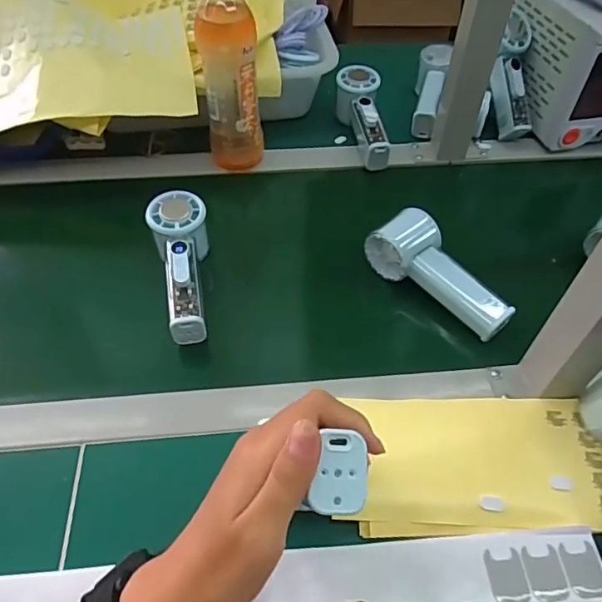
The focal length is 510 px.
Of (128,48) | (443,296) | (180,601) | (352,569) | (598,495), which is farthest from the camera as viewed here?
(128,48)

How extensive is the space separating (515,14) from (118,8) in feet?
1.817

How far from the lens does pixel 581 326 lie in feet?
1.200

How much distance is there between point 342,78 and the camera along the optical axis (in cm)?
65.7

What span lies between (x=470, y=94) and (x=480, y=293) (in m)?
0.248

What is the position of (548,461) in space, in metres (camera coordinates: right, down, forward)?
(0.194, 0.125, 0.396)

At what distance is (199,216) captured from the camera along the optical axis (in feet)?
1.653

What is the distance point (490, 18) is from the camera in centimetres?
51.4

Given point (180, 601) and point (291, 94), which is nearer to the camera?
point (180, 601)

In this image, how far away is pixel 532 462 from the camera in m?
0.395

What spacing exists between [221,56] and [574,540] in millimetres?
524

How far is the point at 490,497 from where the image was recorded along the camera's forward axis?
375 millimetres

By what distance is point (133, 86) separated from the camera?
569 millimetres

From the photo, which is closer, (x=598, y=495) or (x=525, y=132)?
(x=598, y=495)

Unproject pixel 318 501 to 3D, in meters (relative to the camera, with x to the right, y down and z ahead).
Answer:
(0.009, 0.096, 0.243)

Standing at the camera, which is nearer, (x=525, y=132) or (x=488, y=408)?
(x=488, y=408)

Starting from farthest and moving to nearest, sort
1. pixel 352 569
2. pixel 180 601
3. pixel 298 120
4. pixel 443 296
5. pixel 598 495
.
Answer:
pixel 298 120
pixel 443 296
pixel 598 495
pixel 352 569
pixel 180 601

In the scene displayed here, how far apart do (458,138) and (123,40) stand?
1.394 ft

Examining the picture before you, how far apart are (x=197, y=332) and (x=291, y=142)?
381 millimetres

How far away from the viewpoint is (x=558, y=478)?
384mm

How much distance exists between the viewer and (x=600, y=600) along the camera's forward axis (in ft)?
1.095

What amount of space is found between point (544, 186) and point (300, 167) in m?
0.338

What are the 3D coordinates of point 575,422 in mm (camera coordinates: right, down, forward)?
(227, 100, 418)
